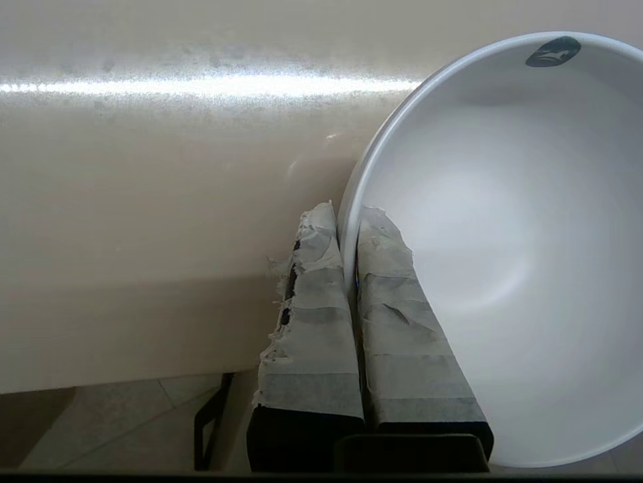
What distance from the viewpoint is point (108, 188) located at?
190 mm

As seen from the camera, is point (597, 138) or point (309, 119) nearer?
point (597, 138)

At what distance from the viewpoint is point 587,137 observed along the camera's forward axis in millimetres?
159

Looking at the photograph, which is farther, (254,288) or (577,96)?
(254,288)

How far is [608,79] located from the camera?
0.455 ft

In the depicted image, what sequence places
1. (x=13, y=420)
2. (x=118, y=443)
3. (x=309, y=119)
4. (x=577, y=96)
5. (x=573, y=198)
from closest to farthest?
(x=577, y=96), (x=573, y=198), (x=309, y=119), (x=13, y=420), (x=118, y=443)

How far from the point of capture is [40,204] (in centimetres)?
18.5

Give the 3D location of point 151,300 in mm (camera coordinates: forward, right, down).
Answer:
(199, -78, 27)

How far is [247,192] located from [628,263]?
15.9 centimetres

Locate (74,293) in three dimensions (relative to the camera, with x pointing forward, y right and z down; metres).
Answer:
(0.191, -0.111, 0.023)

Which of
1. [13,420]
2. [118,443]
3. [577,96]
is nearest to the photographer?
[577,96]

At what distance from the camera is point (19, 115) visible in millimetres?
180

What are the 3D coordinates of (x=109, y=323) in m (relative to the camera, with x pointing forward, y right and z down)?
(0.196, -0.097, 0.037)

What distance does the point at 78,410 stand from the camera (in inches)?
41.95

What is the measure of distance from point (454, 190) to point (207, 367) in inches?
5.43

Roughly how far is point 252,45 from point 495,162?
117 millimetres

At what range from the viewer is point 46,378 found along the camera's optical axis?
0.192 metres

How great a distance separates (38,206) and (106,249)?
33mm

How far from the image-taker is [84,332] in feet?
0.636

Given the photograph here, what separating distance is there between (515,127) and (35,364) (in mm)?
223

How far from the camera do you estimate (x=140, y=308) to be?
19.8cm

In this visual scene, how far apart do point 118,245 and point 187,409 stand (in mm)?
1050

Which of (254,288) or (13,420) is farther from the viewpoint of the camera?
(13,420)
